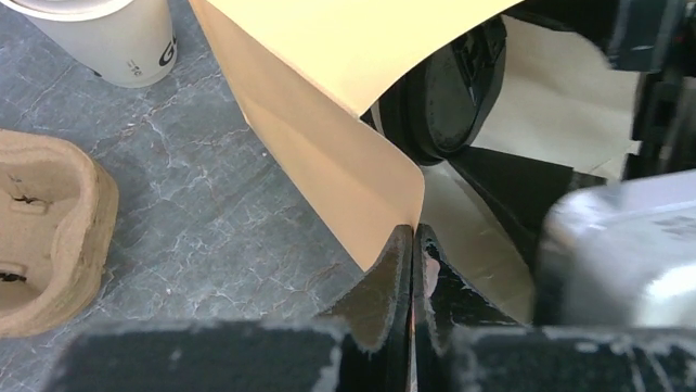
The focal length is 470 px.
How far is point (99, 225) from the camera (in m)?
0.260
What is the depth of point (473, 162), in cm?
23.0
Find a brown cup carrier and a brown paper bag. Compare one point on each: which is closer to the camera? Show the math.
Brown cup carrier: at (34, 191), depth ≈ 27.3 cm
Brown paper bag: at (308, 40), depth ≈ 13.6 cm
Compare the depths: 13.6 < 27.3
Closer to the camera: brown paper bag
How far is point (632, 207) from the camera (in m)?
0.078
